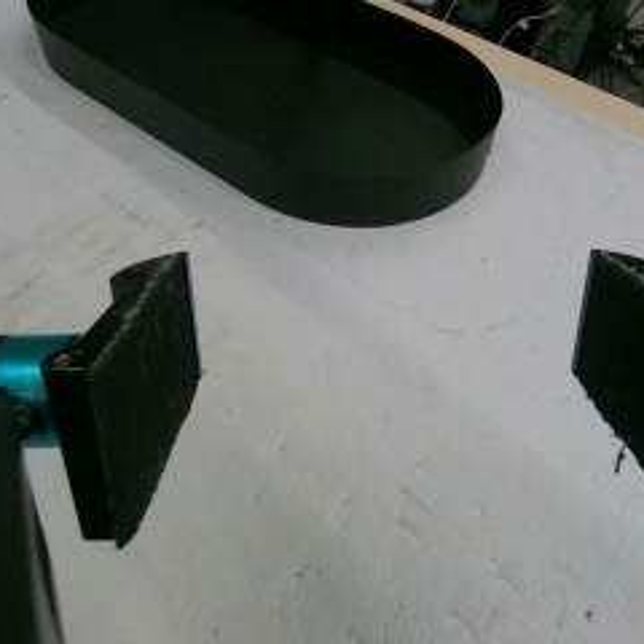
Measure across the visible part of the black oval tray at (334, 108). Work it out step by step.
Actual size ≈ 19.9 cm
Opposite edges: (119, 112), (500, 112)
Size in the image = 500 − 119 = 381 px
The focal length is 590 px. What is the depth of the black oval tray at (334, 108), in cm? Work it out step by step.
Distance from the camera = focal length × actual size ÷ size in the image = 590 × 19.9 ÷ 381 = 30.8 cm
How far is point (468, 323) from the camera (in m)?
0.241
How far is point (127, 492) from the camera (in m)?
0.081
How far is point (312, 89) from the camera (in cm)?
34.2
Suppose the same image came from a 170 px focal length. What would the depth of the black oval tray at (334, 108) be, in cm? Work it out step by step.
Distance from the camera = focal length × actual size ÷ size in the image = 170 × 19.9 ÷ 381 = 8.9 cm
